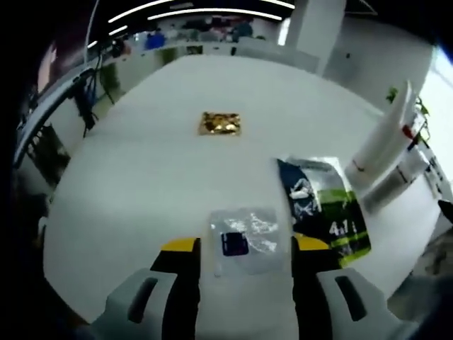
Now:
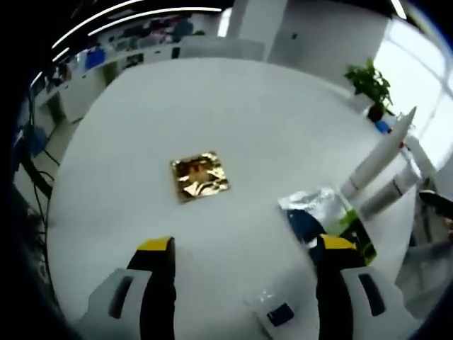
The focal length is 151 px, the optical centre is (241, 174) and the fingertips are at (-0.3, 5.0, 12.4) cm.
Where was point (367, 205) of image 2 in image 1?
[370, 194]
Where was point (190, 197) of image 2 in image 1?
[207, 133]
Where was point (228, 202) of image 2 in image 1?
[235, 144]
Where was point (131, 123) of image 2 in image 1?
[181, 89]
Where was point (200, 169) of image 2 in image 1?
[223, 120]
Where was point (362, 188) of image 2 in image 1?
[365, 173]
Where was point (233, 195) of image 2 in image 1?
[241, 140]
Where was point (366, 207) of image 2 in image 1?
[368, 197]
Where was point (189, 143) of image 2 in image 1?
[221, 105]
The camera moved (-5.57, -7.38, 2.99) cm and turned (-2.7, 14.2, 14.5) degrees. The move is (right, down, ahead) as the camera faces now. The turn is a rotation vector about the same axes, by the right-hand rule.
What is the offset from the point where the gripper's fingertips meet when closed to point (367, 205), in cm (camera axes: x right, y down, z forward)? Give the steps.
Same point in image 1: (370, 194)
Lens distortion: too large to triangulate
Depth by eye: about 17.4 cm
Right of the camera: about 20.4 cm
Down from the camera: about 5.0 cm
From the fingertips = (right, down, depth) - fingertips = (20.4, 5.0, 17.4) - (-0.3, 5.0, 12.4) = (20.7, 0.0, 5.0) cm
If I closed now, would that point be between the fingertips? no
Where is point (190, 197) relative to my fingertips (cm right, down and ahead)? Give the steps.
Same point in image 1: (207, 133)
Lens distortion: small
Corrected for the turn = (207, 133) rotated by (2.7, -14.2, -14.5) degrees = (152, 137)
Shift in y = 137 - 197 = -60 px
Pixels from centre = 137 - 174 = -37 px
Depth = (focal length * move down - pixels from centre * move ahead) / shift = (151 * (-7.38) - (-37) * 2.99) / (-60) = (-1114.38 - (-110.63)) / (-60) = -1003.75 / (-60) = 16.7 cm
Right of the camera: about -5.8 cm
Down from the camera: about 2.7 cm
From the fingertips = (right, down, depth) - fingertips = (-5.8, 2.7, 16.7) - (-0.3, 5.0, 12.4) = (-5.5, -2.3, 4.3) cm
If I closed now, would that point be between the fingertips? no
